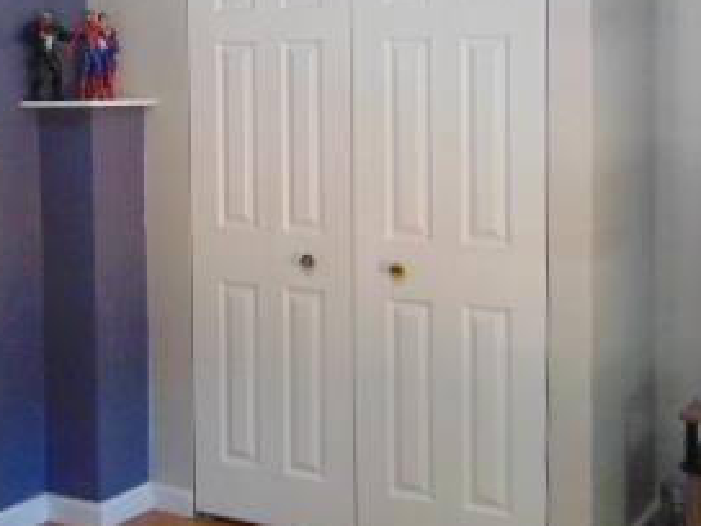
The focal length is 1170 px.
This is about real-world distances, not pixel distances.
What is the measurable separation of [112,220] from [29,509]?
987mm

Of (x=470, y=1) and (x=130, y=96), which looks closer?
(x=470, y=1)

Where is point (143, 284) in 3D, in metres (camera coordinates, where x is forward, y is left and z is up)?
(3.92, 0.70, -0.08)

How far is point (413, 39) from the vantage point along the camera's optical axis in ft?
11.0

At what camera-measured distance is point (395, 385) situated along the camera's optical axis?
3565 millimetres

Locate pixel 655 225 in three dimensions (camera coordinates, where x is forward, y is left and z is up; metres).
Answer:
(3.74, -0.92, 0.12)

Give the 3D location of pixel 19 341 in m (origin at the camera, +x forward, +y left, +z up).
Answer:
(3.74, 1.08, -0.26)

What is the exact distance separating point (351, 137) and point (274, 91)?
30cm

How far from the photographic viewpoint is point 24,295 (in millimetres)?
3732

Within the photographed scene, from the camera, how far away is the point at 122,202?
3.77 meters

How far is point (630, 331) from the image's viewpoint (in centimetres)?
359

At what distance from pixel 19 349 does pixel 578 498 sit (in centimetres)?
175

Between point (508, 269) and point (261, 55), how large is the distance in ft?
3.24

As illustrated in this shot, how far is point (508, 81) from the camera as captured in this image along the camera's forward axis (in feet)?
10.7

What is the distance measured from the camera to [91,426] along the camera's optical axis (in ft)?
12.4

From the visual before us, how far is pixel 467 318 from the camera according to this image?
135 inches

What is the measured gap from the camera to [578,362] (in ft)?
10.9

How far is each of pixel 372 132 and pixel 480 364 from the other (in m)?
0.73

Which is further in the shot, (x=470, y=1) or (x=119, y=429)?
(x=119, y=429)

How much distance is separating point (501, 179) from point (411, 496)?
99 centimetres
